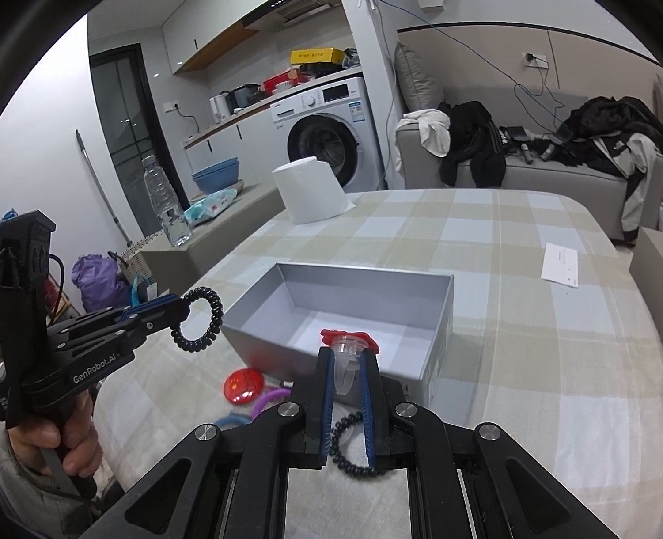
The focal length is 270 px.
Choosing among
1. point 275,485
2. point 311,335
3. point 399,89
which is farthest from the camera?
point 399,89

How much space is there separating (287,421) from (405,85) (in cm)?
153.4

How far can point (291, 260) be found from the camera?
42.4 centimetres

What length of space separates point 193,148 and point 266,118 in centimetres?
92.8

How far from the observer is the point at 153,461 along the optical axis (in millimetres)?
171

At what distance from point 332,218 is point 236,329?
360 mm

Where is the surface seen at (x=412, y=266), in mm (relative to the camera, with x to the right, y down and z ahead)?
(100, -4, 326)

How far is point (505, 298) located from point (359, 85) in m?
1.34

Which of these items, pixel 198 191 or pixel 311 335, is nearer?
pixel 311 335

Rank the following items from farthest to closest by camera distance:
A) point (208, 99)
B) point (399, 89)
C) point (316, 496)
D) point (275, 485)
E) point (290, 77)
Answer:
point (208, 99)
point (290, 77)
point (399, 89)
point (316, 496)
point (275, 485)

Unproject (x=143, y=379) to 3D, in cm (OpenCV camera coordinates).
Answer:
(-25.0, 13.8, 27.4)

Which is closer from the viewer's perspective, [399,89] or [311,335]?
[311,335]

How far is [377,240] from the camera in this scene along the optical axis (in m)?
0.41

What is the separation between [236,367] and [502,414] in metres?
0.25

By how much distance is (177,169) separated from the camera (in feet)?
6.69

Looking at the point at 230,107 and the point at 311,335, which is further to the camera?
the point at 230,107

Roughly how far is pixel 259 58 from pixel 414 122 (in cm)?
168.2

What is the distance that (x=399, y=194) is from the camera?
555 millimetres

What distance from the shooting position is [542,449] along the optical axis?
0.11m

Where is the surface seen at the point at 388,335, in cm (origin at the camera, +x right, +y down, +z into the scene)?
(5.3, 6.1, 24.3)

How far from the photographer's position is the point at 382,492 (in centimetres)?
12.8

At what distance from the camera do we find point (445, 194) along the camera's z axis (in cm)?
50.3

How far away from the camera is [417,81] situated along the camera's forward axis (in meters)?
1.11
